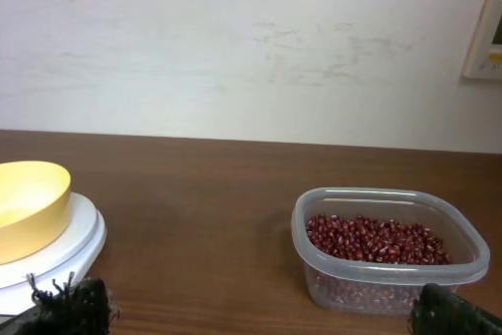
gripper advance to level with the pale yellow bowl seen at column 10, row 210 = 21.6 centimetres.
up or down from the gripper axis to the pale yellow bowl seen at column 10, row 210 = Down.
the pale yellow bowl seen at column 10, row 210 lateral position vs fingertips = 26.7 centimetres left.
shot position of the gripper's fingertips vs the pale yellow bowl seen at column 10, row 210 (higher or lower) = Lower.
